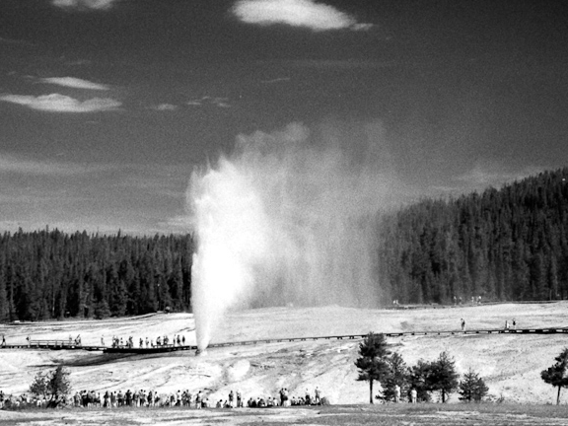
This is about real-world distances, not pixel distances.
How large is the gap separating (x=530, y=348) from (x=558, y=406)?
26.2 m

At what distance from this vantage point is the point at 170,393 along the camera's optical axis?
2890 inches

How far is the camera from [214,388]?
76182 millimetres

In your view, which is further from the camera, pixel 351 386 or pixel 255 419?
pixel 351 386

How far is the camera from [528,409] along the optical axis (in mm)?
54836

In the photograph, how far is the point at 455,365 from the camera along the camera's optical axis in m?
78.5

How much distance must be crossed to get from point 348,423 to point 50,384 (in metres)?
27.7

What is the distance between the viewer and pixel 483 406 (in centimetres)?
5740

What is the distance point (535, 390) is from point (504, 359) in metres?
8.59

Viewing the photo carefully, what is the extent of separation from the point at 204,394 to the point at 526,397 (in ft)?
83.9

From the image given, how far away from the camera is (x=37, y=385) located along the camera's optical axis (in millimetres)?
68616

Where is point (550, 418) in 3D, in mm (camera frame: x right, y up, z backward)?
(14793, -11447, -50646)

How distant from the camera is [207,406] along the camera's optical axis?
207 feet

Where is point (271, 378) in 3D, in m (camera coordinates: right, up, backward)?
(-1.18, -14.84, -79.05)

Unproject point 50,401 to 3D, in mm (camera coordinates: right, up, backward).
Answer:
(-18109, -14688, -66849)

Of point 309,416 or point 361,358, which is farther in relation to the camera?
point 361,358

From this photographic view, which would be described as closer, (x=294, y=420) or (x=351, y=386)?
(x=294, y=420)

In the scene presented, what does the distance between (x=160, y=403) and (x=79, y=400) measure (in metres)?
7.84

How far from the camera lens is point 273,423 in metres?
50.9

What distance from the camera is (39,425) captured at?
163ft

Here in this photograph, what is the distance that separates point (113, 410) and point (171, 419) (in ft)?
20.1
